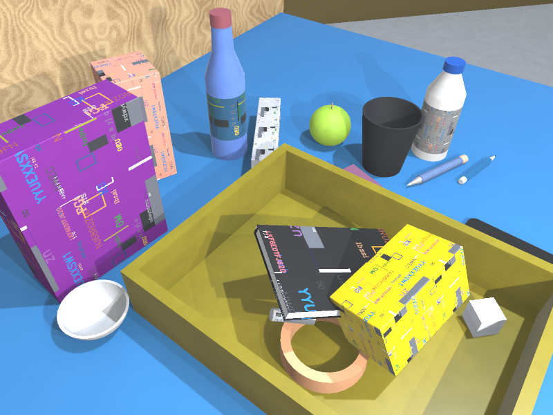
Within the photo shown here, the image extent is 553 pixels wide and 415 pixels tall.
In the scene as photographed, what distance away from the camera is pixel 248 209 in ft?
2.116

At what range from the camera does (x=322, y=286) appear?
471 millimetres

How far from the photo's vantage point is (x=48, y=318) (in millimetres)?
542

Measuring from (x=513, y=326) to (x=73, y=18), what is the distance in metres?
0.777

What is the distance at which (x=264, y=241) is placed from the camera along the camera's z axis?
1.619 ft

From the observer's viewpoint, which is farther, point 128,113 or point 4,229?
point 4,229

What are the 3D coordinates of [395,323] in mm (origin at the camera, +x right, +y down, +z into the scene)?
(108, 105, 418)

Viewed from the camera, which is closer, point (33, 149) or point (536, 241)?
point (33, 149)

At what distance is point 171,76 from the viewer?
3.174 feet

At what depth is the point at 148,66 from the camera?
0.627 m

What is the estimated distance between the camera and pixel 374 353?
0.455 meters

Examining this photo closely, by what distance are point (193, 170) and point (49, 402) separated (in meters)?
0.388

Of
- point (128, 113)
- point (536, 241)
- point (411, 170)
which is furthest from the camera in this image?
point (411, 170)

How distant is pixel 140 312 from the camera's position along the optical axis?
538 millimetres

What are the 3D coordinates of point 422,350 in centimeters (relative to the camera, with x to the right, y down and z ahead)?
(16.3, 16.0, 51.5)

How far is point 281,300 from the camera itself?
44.9cm

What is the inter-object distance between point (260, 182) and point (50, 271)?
28.4 centimetres

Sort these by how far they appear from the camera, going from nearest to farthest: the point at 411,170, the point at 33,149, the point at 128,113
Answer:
1. the point at 33,149
2. the point at 128,113
3. the point at 411,170

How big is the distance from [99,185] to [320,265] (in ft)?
0.857

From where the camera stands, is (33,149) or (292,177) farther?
(292,177)

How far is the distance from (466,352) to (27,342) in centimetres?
49.2

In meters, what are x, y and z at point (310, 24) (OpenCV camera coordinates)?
(0.087, -0.465, 1.172)

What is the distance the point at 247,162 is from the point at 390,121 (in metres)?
0.241
